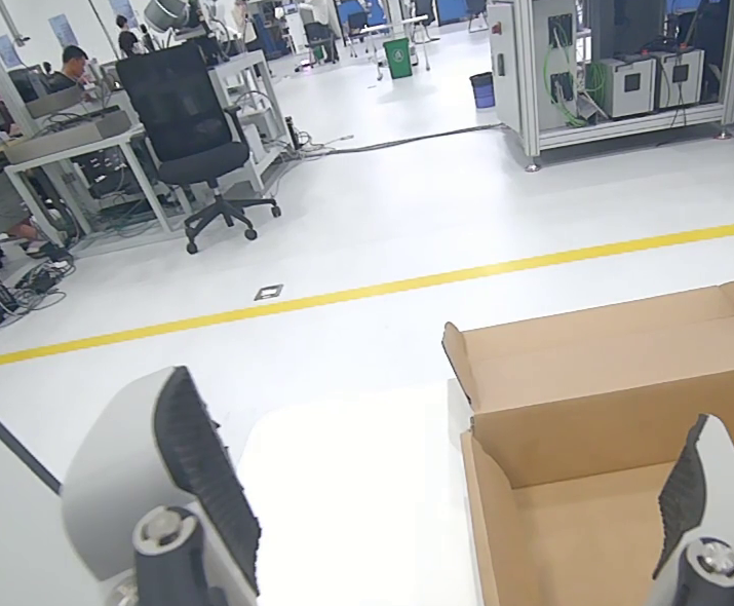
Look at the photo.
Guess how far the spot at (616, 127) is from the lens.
Around 2.880 meters.

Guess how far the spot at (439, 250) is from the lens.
Around 2.400 meters.

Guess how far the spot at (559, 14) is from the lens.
Around 2.779 meters.

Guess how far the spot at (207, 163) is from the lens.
Around 3.175 meters.

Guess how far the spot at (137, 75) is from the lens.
Around 3.159 meters.

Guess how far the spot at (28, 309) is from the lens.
Around 3.175 meters.

